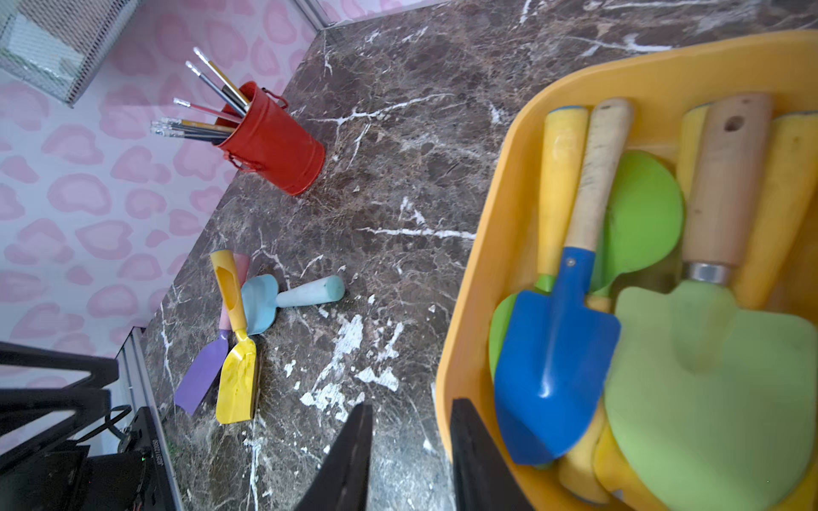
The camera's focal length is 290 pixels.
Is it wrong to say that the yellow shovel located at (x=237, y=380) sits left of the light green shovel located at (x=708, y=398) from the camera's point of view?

no

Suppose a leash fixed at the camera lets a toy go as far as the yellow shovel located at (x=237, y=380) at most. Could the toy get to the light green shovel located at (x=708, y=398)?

yes

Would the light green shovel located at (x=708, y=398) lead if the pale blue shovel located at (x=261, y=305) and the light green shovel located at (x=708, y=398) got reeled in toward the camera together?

yes

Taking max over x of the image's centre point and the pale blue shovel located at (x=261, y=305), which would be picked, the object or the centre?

the centre

